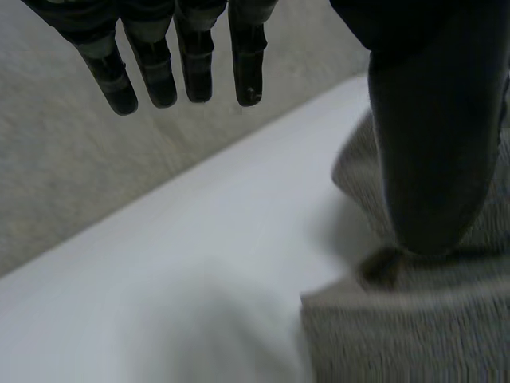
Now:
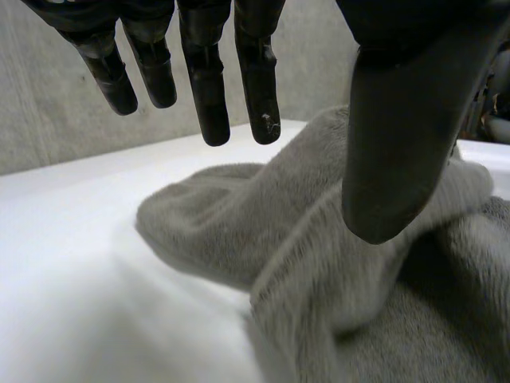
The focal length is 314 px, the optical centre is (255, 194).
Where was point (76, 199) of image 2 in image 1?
[220, 198]
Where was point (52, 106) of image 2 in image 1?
[168, 125]
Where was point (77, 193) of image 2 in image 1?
[218, 193]
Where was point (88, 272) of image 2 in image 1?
[275, 255]
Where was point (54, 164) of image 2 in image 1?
[180, 174]
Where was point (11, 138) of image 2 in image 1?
[146, 160]
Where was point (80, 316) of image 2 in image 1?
[292, 289]
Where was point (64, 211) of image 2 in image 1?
[219, 211]
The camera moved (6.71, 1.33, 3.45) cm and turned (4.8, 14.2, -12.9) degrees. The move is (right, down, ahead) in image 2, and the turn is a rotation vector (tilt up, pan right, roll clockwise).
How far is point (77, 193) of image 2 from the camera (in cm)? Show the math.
In image 1: (218, 193)
Lens distortion: small
With the camera's turn undone = (218, 193) rotated by (-4.8, -14.2, 12.9) degrees = (134, 202)
Parallax in x = 134 - 77 = 57 px
Pixels from centre = 134 - 255 = -121 px
Depth = (focal length * move right - pixels from centre * move ahead) / parallax = (314 * 6.71 - (-121) * 3.45) / 57 = (2106.94 - (-417.45)) / 57 = 2524.39 / 57 = 44.3 cm
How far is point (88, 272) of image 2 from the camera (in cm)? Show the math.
In image 1: (275, 255)
Lens distortion: small
With the camera's turn undone = (275, 255) rotated by (-4.8, -14.2, 12.9) degrees = (179, 278)
Parallax in x = 179 - 88 = 91 px
Pixels from centre = 179 - 255 = -76 px
Depth = (focal length * move right - pixels from centre * move ahead) / parallax = (314 * 6.71 - (-76) * 3.45) / 91 = (2106.94 - (-262.2)) / 91 = 2369.14 / 91 = 26.0 cm
